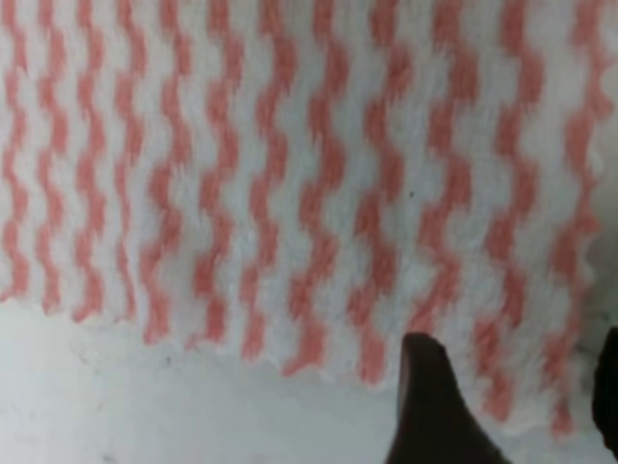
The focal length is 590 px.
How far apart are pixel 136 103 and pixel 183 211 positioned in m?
0.03

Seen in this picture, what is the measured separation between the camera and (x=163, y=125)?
6.01 inches

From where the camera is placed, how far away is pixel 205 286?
0.522 ft

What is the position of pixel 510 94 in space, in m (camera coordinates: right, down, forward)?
(0.045, -0.033, 0.126)

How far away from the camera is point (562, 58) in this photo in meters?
0.12

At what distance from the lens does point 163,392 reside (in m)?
0.17

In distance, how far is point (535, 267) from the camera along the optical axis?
130mm

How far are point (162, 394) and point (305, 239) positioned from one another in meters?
0.07

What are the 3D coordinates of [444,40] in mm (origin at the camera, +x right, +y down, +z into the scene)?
(32, -45, 128)

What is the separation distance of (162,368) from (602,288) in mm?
116

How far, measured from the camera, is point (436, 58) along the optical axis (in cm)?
13.0

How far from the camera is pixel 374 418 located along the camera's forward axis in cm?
14.9

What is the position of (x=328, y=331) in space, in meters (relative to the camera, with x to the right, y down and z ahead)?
(0.008, 0.021, 0.148)

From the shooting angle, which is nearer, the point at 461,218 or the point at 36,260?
the point at 461,218

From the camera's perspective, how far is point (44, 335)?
18.6 centimetres

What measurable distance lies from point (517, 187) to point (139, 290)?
10.4 centimetres

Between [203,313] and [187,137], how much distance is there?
0.05m

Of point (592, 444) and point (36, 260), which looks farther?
point (36, 260)

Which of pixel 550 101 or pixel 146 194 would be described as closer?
pixel 550 101

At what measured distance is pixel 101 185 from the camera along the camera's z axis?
16.4cm
